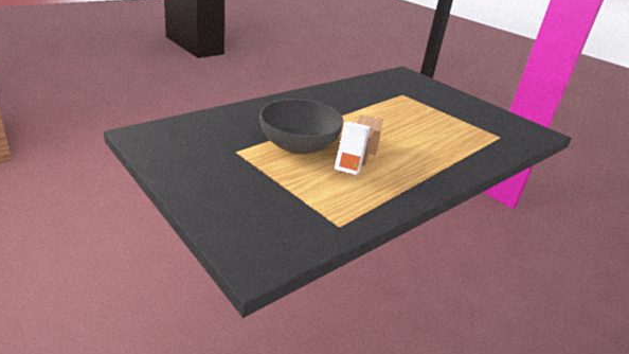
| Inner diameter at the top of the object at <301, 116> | 16.0 cm |
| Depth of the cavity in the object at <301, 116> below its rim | 5.3 cm |
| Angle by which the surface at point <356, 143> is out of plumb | 21 deg |
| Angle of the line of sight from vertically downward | 57 deg |
